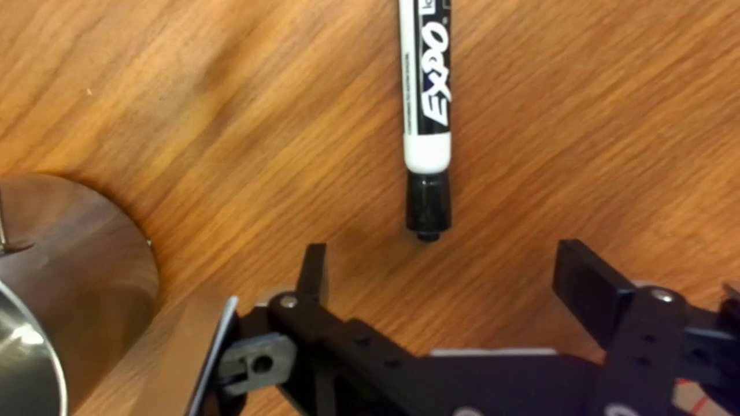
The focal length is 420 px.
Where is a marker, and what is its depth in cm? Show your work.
Position in the image: (428, 165)
Edge pixels: (404, 121), (449, 119)
Apparent span = √((449 - 404)² + (121 - 119)²) = 45 px
True span ≈ 1.7 cm
Depth = focal length × true span / apparent span = 420 × 1.7 / 45 = 15.9 cm
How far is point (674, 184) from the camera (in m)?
0.176
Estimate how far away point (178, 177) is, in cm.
18.3
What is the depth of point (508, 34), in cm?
16.0
